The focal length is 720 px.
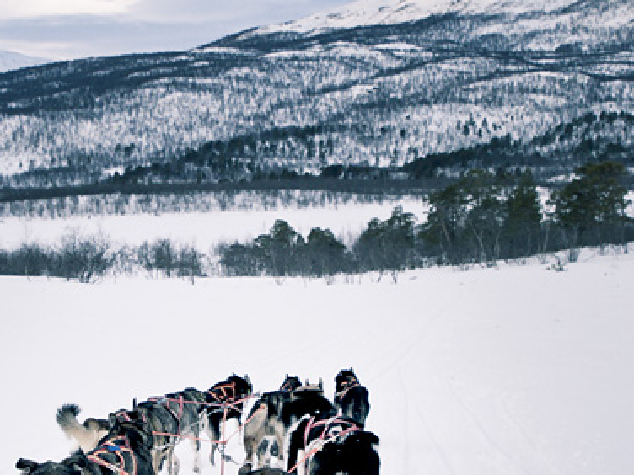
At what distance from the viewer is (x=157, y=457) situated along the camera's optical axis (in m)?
7.96

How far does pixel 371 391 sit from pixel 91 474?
9.08 m

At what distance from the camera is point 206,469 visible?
374 inches

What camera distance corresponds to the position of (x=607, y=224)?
65.1 meters

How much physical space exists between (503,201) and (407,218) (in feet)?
32.3

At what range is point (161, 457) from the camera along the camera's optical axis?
323 inches

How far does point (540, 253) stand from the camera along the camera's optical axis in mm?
61724

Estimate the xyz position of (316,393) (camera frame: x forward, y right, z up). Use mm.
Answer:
(8222, -14, -1809)

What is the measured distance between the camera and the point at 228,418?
32.4 feet

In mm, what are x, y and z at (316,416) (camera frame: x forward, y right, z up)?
(7247, -11, -1841)

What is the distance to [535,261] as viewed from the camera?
5687 cm

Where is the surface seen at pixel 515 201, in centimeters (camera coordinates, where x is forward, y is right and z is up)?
(6752, 1764, 299)

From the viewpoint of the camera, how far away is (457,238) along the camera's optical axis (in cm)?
6984

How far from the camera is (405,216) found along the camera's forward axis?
239 ft
